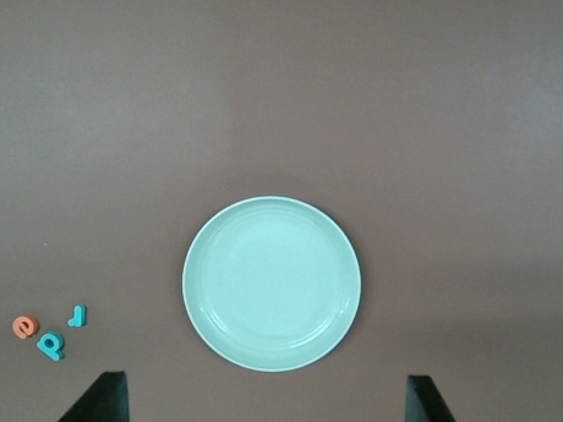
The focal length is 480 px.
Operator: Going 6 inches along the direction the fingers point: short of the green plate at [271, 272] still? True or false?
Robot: True.
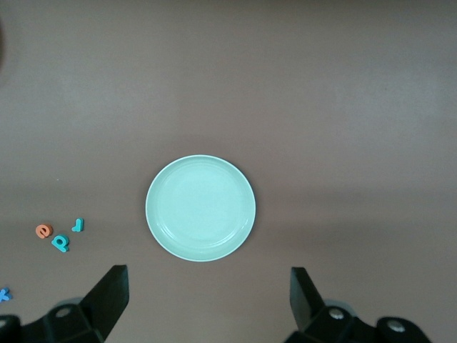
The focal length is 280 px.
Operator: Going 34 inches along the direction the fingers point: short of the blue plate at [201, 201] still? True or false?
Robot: False.
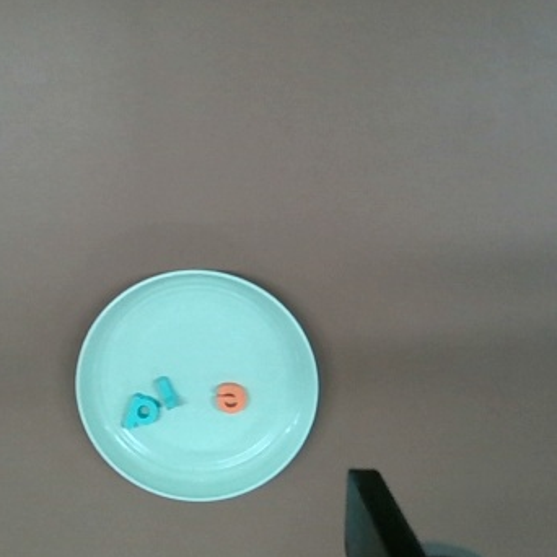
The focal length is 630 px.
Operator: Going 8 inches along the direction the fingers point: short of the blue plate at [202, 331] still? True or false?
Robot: True.
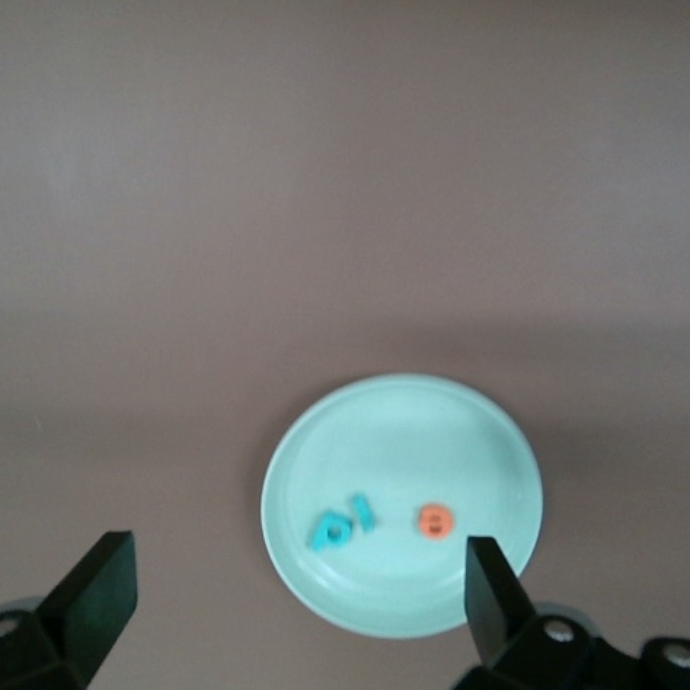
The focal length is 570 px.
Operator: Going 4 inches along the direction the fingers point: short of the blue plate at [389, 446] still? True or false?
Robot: True.
